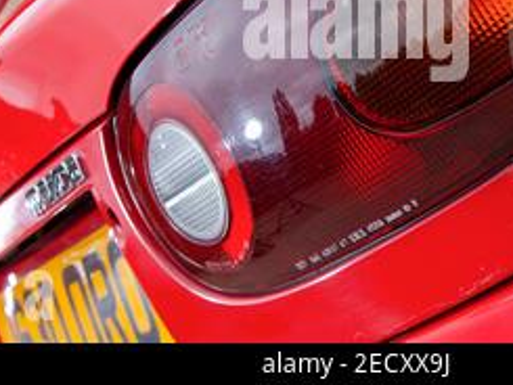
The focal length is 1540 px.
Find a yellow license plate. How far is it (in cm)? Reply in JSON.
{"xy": [76, 298], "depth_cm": 119.4}
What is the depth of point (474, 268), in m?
0.985
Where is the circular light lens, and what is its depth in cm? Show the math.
Position in the image: (187, 183)
Endpoints: (160, 124), (214, 243)
Apparent size = √((214 − 160)² + (243 − 124)²) = 131 px
True size ≈ 8.8 cm
Depth = focal length × true size / apparent size = 1540 × 8.8 / 131 = 103.5 cm
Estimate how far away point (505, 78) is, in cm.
94.4
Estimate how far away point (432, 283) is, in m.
0.996
